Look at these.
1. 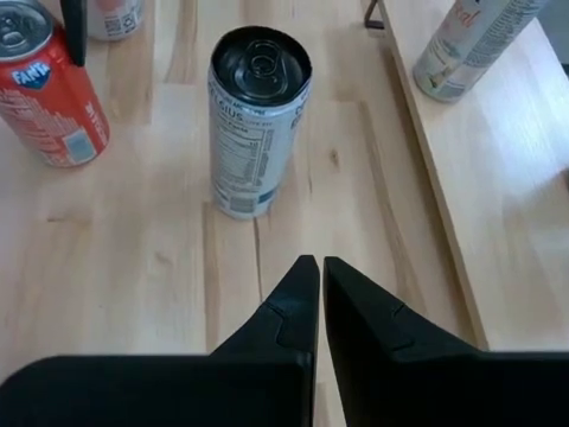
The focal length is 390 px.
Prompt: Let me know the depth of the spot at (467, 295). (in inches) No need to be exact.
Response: About 12in.

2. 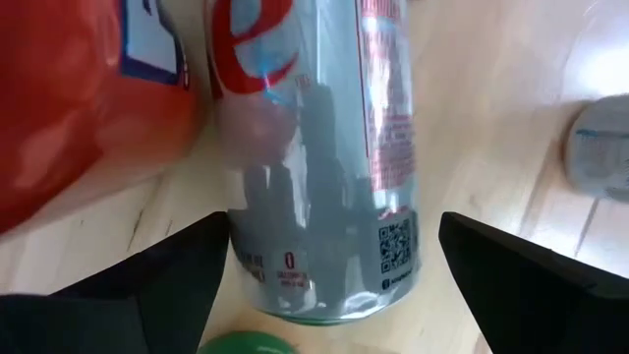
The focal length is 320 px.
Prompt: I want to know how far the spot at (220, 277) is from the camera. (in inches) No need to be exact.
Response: About 4in.

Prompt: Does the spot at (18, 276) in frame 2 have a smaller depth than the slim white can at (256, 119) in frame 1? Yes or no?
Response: Yes.

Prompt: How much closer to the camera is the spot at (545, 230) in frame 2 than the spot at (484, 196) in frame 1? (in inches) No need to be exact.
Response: 6in.

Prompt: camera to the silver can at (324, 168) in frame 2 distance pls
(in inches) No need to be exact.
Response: About 3in.

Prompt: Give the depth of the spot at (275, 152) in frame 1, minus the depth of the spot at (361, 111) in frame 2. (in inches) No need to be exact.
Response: 6in.

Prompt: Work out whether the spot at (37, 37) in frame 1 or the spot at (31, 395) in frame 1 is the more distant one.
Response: The spot at (37, 37) in frame 1.

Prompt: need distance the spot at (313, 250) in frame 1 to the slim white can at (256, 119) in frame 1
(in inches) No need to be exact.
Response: About 6in.

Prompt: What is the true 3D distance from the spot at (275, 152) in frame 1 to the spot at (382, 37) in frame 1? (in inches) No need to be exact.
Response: About 12in.

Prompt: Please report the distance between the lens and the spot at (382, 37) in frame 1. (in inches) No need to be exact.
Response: About 18in.

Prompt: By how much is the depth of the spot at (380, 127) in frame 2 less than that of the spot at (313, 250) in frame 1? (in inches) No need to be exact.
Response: 10in.

